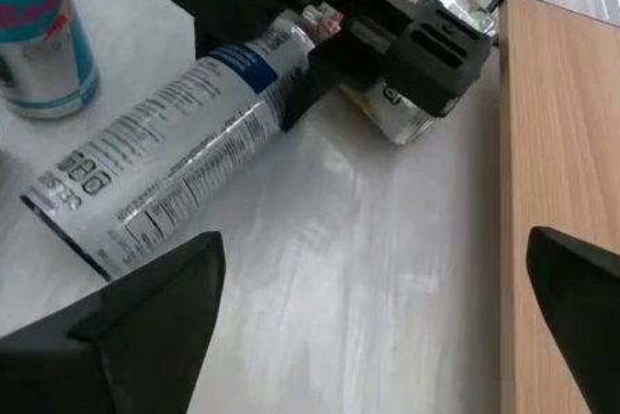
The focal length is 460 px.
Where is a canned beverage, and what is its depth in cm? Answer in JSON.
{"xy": [115, 197], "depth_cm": 18.9}
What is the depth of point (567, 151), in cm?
27.1
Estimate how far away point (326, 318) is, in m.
0.24
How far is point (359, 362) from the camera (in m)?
0.24
